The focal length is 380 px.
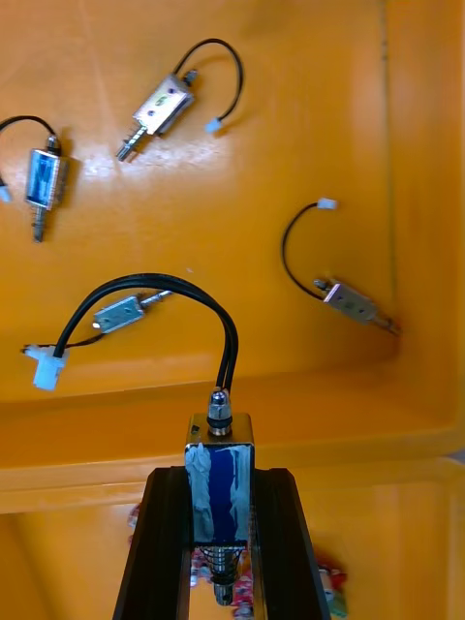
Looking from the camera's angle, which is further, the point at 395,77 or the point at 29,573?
the point at 29,573

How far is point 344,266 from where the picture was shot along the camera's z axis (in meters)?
0.23

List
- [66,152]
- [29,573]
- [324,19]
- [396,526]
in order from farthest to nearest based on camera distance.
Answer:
[29,573], [396,526], [66,152], [324,19]

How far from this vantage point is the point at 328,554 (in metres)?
0.29

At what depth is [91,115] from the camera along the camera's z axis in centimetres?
21.2

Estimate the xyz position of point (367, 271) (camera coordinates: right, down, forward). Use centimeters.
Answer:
(8.6, -1.7, 22.5)

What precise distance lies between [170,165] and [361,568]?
32.6cm

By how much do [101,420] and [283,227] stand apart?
163mm

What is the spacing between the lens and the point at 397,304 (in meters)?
0.23

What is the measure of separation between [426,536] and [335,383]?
0.362 ft

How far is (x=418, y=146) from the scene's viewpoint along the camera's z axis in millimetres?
178

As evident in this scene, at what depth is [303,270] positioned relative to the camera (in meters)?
0.23

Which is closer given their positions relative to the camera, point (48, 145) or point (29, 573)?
point (48, 145)

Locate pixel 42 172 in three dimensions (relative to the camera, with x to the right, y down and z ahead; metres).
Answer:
(-0.099, -0.070, 0.207)

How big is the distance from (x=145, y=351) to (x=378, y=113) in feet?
0.64

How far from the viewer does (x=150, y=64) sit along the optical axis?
0.20m

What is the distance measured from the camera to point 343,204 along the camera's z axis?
0.22m

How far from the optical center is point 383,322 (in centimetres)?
22.7

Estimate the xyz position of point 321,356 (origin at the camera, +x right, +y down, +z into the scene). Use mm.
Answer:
(63, 35, 243)

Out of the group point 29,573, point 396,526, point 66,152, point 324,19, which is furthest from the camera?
point 29,573

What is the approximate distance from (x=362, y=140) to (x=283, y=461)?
0.17 metres

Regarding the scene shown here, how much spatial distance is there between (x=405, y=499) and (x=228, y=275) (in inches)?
7.98

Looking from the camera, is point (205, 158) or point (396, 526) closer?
point (205, 158)
